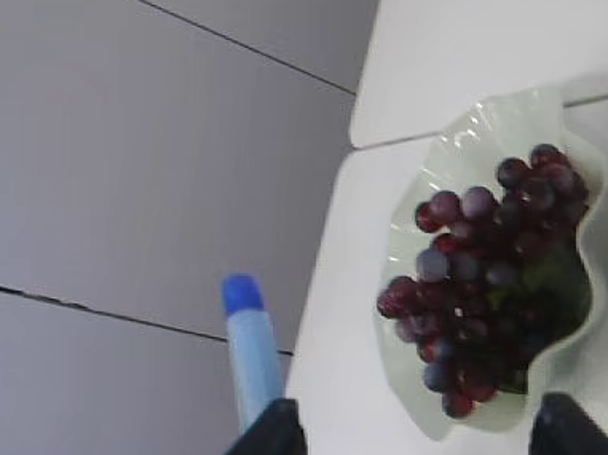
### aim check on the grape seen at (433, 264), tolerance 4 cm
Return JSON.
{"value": false}

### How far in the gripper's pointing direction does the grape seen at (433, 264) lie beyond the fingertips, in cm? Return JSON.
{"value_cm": 28.1}

